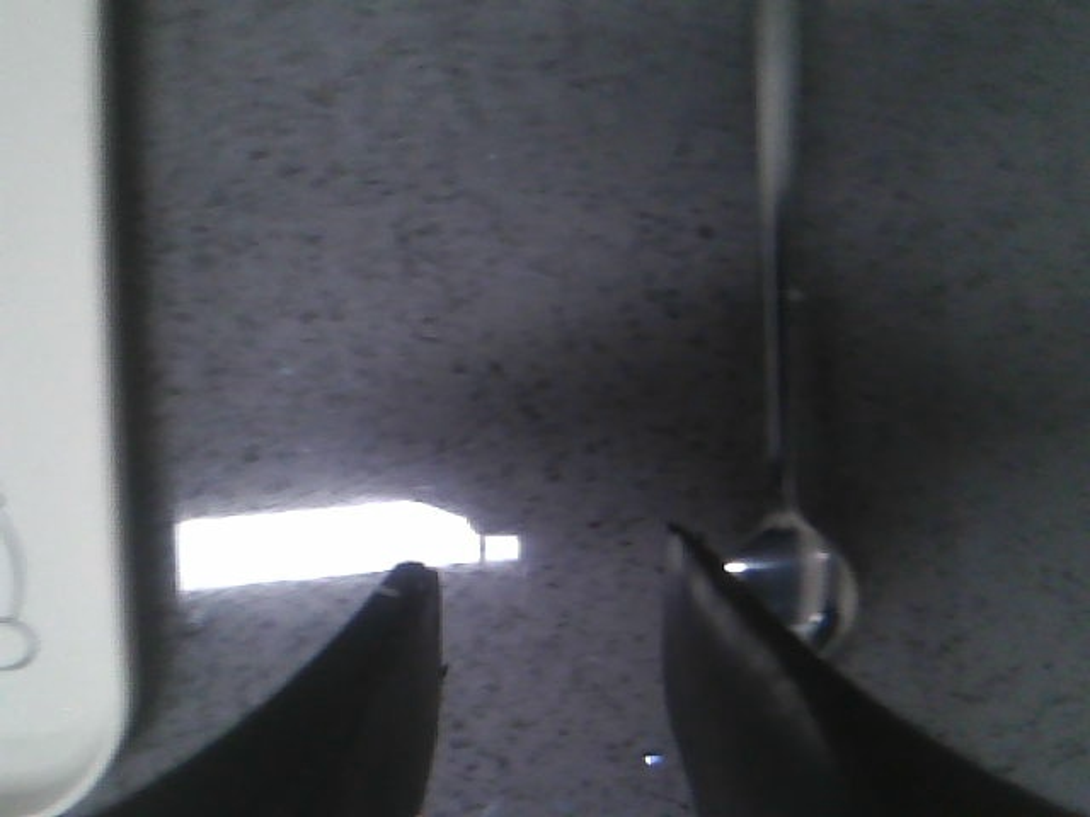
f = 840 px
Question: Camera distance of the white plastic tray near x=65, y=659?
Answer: 21.0 cm.

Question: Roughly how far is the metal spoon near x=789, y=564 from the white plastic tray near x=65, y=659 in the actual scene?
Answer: 18.0 cm.

